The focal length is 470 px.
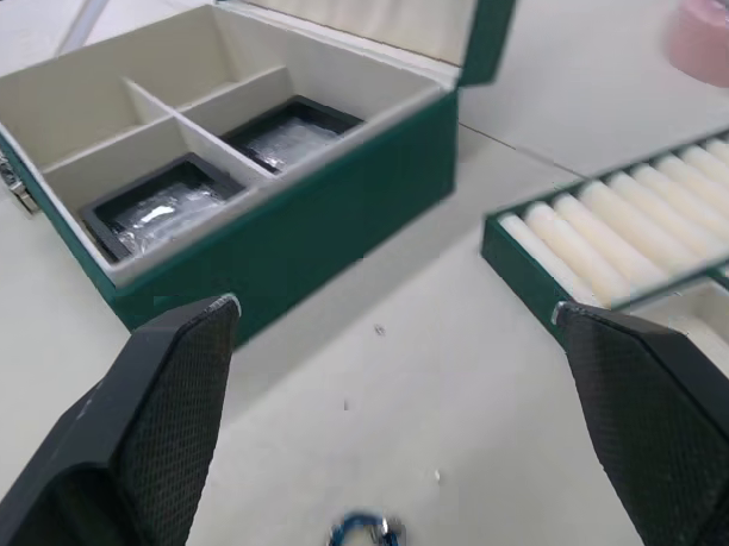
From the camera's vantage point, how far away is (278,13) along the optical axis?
0.308m

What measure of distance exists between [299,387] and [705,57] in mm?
333

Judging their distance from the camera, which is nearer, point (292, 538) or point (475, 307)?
point (292, 538)

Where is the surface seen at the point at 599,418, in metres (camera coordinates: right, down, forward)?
(0.043, 0.027, 0.086)

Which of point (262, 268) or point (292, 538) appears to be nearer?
point (292, 538)

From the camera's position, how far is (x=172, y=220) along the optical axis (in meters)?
0.243

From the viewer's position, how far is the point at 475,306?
196 mm

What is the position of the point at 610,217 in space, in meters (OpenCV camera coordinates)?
(0.104, -0.024, 0.197)

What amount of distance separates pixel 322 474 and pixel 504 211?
0.421 ft

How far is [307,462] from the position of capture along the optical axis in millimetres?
157

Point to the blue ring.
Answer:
(366, 541)

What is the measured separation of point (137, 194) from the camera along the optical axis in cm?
25.4

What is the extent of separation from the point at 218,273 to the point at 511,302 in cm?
11.8

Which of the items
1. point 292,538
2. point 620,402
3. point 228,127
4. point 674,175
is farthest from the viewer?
point 228,127

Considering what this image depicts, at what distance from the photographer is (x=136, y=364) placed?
65 mm

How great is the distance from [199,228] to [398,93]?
0.440 feet

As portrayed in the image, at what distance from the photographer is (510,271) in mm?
196

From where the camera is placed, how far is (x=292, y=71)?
30.2 centimetres
